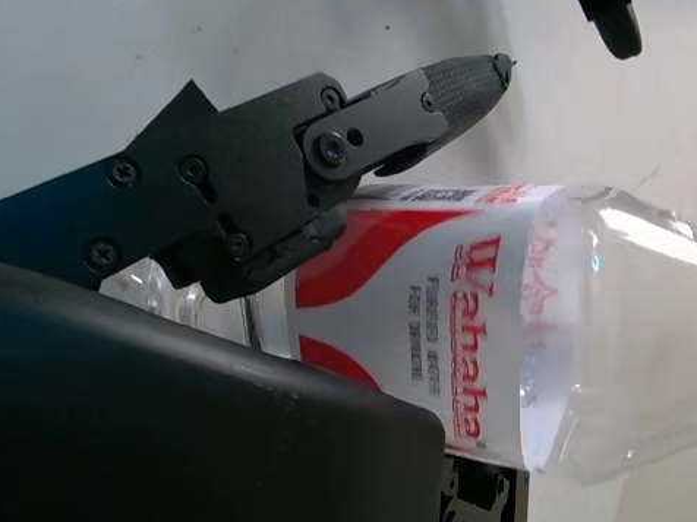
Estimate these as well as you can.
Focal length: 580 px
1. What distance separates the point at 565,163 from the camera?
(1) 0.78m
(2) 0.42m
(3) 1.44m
2
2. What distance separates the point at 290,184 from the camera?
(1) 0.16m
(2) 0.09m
2
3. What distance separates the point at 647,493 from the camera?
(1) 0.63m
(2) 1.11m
1
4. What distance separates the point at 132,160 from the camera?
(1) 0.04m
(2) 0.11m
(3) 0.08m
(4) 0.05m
3
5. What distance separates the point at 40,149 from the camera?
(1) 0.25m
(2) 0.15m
2
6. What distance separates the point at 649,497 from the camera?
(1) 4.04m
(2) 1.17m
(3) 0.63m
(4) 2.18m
3
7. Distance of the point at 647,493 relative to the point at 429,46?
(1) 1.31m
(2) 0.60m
2
